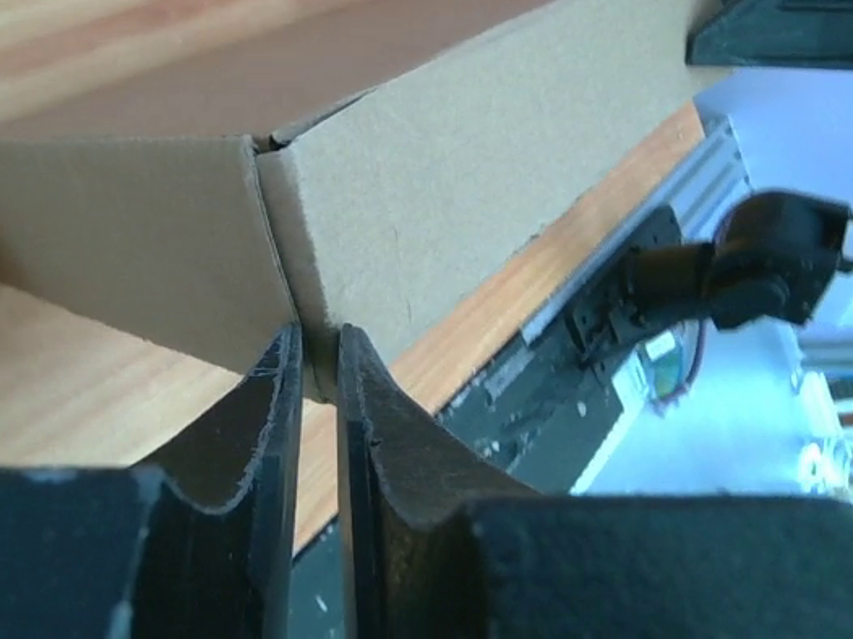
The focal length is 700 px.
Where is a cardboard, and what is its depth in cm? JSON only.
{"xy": [313, 175], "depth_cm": 13.5}
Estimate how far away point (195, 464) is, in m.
0.08
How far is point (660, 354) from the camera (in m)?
0.59
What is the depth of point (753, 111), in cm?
74.2
